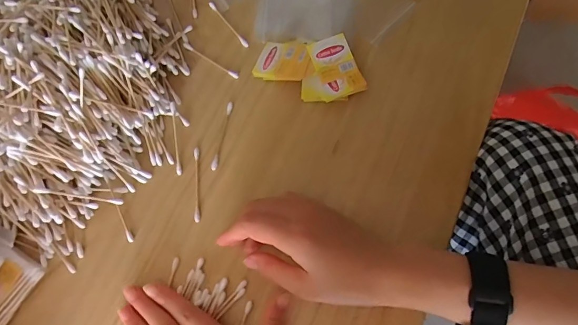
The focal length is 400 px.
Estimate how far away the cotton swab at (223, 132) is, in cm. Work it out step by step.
Endpoints: (231, 101), (213, 171)
Actual size: about 7.0 cm
Size in the image = sqrt((231 - 213)^2 + (171 - 101)^2) = 72 px
Depth = focal length * actual size / size in the image = 400 * 7.0 / 72 = 38.9 cm
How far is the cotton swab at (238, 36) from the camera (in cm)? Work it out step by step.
Endpoints: (209, 1), (248, 47)
Actual size: about 6.5 cm
Size in the image = sqrt((248 - 209)^2 + (47 - 1)^2) = 60 px
Depth = focal length * actual size / size in the image = 400 * 6.5 / 60 = 43.3 cm
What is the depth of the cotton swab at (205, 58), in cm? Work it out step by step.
Endpoints: (182, 43), (238, 77)
Actual size: about 6.8 cm
Size in the image = sqrt((238 - 182)^2 + (77 - 43)^2) = 66 px
Depth = focal length * actual size / size in the image = 400 * 6.8 / 66 = 41.2 cm
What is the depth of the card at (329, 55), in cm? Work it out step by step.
Endpoints: (326, 38), (340, 78)
Actual size: about 4.2 cm
Size in the image = sqrt((340 - 326)^2 + (78 - 38)^2) = 42 px
Depth = focal length * actual size / size in the image = 400 * 4.2 / 42 = 40.0 cm
